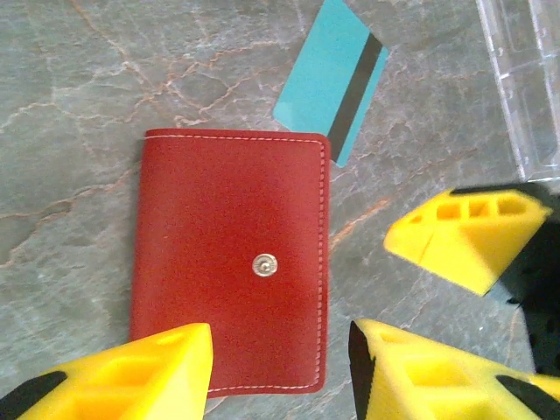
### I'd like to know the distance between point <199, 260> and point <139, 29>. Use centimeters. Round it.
10 centimeters.

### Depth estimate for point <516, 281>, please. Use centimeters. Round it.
16 centimeters.

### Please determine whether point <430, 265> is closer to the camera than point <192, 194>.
No.

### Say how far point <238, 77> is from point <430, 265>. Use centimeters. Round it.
13 centimeters.

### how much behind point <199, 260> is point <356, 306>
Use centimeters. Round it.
7 centimeters.

